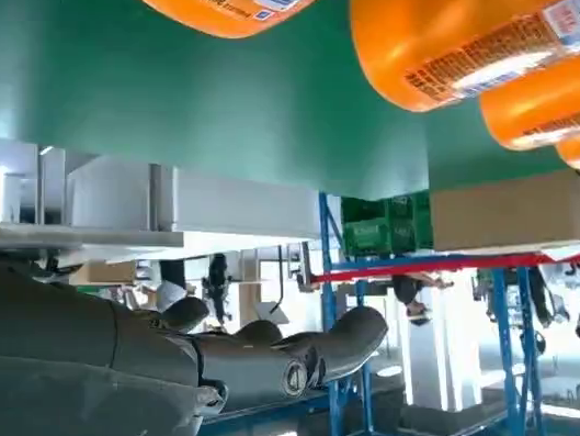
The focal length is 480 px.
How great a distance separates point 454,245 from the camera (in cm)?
82.9

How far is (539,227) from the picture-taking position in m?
0.743

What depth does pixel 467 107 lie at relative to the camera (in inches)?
18.39

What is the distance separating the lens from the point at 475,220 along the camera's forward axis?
80.4 centimetres
